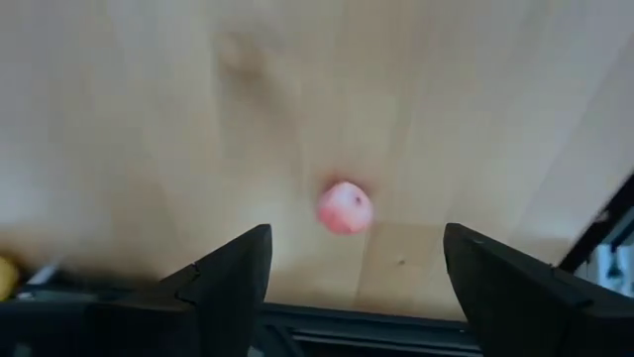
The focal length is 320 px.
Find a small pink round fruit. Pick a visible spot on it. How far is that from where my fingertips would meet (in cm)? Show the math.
Where the fingertips would meet: at (349, 237), depth ≈ 11.0 cm
Small pink round fruit: at (344, 209), depth ≈ 21.3 cm
Ahead = object depth − fingertip depth = 21.3 − 11.0 = 10.3 cm
Right of the fingertips ≈ 0.6 cm
Down from the fingertips ≈ 0.0 cm
Straight-line distance = √(ahead² + right² + down²) = √(10.3² + 0.6² + 0.0²) = 10.3 cm
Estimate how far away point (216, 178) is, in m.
0.209
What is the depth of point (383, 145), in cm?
19.4
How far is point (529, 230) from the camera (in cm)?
23.5
